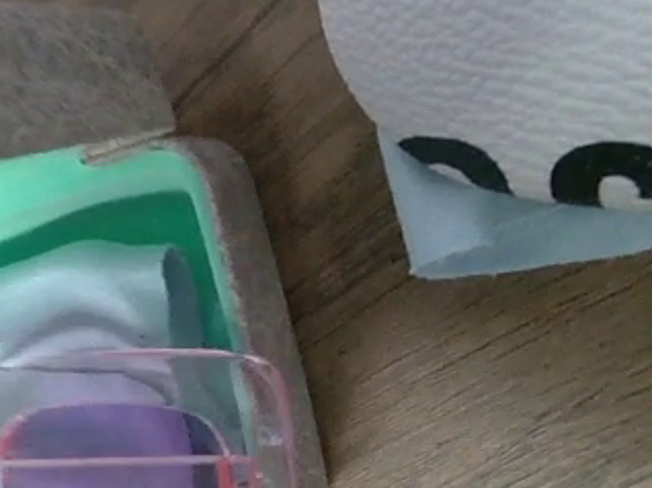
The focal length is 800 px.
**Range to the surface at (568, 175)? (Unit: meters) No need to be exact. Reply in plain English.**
From the lens, the surface at (568, 175) is about 0.08 m away.

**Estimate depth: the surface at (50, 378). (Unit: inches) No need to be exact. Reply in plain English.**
The surface at (50, 378) sits 5 in from the camera.

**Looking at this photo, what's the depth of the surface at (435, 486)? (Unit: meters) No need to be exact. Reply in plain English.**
The z-distance from the camera to the surface at (435, 486) is 0.12 m.

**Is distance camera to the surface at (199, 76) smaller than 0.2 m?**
Yep.

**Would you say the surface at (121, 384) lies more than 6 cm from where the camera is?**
Yep.

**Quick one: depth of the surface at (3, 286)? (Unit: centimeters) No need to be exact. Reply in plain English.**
In this image, the depth of the surface at (3, 286) is roughly 14 cm.

